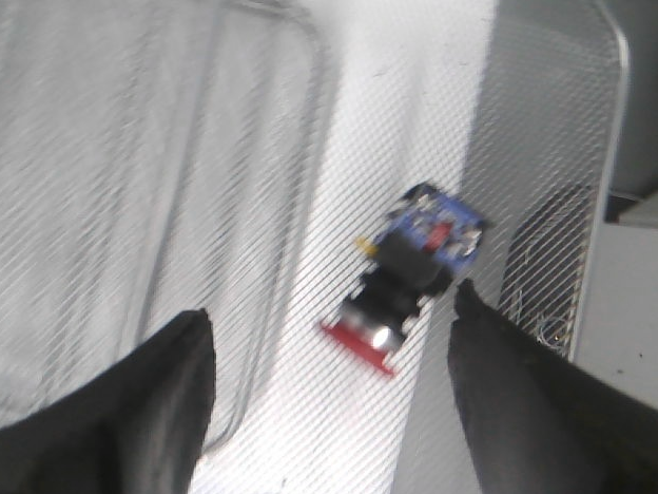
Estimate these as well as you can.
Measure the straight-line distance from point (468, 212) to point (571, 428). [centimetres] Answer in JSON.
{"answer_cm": 15.0}
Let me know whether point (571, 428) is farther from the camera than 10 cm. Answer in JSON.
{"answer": false}
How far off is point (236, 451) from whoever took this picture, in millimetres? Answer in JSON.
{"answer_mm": 330}
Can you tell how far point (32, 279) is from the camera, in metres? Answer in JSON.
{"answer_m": 0.322}
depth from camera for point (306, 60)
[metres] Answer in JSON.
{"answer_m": 0.325}
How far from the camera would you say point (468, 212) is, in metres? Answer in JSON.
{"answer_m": 0.214}
